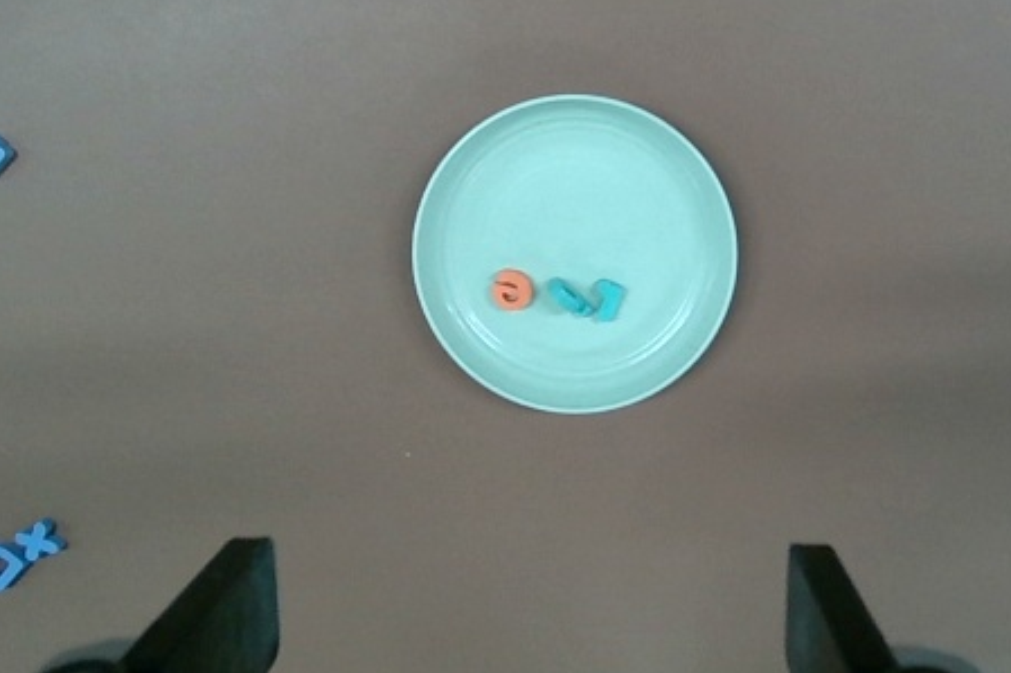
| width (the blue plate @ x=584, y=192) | 7.8 in |
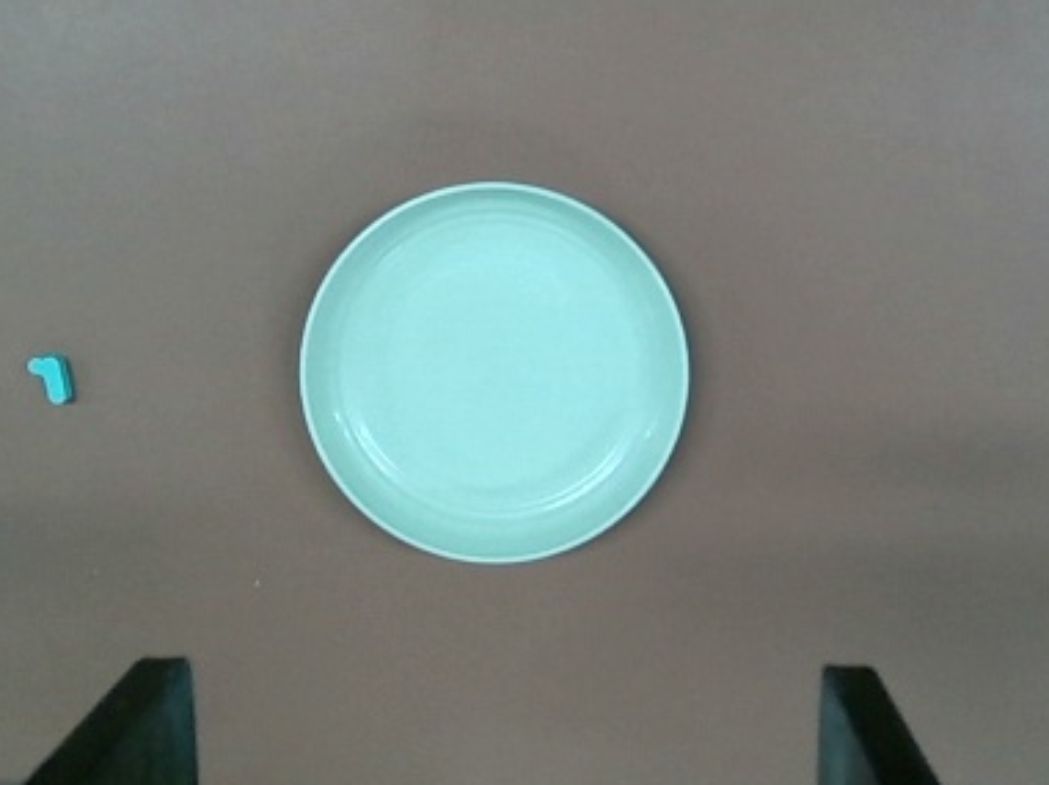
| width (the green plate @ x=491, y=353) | 7.8 in |
